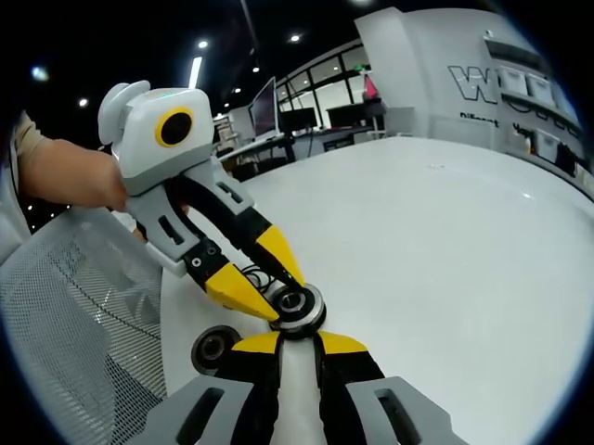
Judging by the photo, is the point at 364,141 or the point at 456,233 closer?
the point at 456,233

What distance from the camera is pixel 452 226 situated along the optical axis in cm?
18.1

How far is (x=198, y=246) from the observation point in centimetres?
10.8

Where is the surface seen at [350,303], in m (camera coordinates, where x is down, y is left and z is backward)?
(0.053, -0.039, -0.140)

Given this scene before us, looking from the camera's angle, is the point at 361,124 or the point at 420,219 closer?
the point at 420,219

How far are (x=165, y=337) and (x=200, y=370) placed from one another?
80 millimetres

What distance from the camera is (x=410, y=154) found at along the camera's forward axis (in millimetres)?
507

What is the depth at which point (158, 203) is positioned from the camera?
0.107 metres

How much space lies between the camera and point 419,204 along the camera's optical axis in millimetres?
240

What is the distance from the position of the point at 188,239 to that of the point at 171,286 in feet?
0.496

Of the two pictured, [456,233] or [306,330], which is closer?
[306,330]

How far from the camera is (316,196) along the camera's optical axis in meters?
0.344

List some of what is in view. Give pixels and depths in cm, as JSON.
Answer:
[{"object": "metal wheel", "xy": [297, 307], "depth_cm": 12.5}]

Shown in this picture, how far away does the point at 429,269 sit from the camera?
144 millimetres

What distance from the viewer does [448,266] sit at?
13.8 centimetres

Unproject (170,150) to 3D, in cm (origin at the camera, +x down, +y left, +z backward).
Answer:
(-5.2, 8.1, -9.5)

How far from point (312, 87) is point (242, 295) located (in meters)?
4.184

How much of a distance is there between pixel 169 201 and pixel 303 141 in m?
2.140
